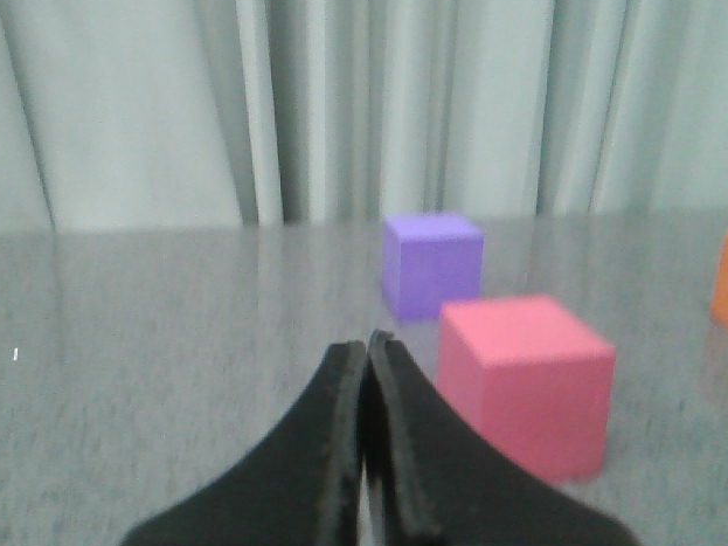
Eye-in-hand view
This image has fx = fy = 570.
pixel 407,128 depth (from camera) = 25 inches
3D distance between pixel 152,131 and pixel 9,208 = 7 inches
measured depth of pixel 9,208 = 24 inches
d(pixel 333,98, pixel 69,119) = 11 inches
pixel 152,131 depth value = 24 inches
